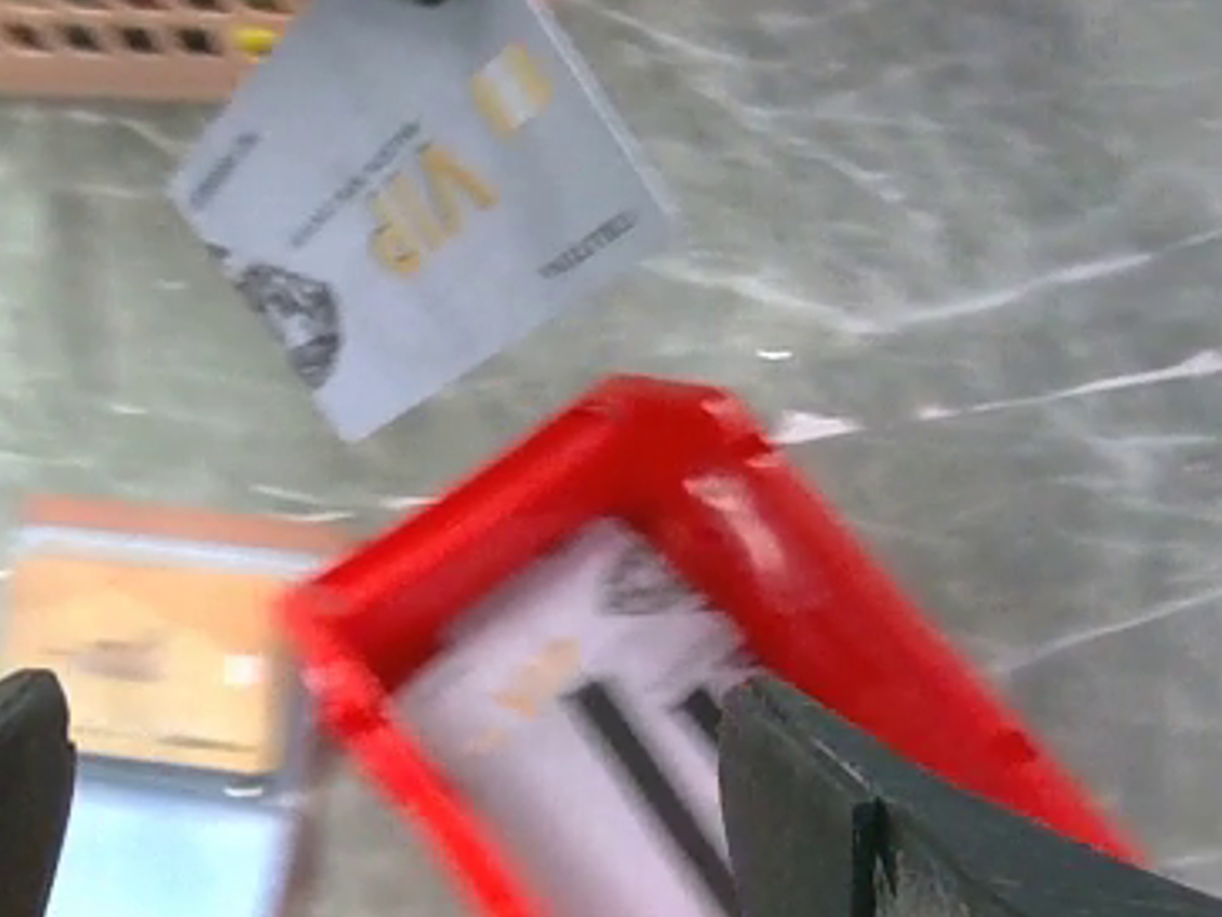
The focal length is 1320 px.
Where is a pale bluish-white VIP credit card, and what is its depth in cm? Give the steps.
Location: (414, 186)
Endpoints: (304, 17), (514, 341)
Apparent span = √((514 − 304)² + (341 − 17)²) = 386 px
Actual span ≈ 5.3 cm
Distance from the camera = focal length × actual span ÷ apparent span = 1320 × 5.3 ÷ 386 = 18.1 cm
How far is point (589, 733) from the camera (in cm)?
36.9
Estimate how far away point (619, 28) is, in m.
0.461
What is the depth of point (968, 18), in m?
0.449
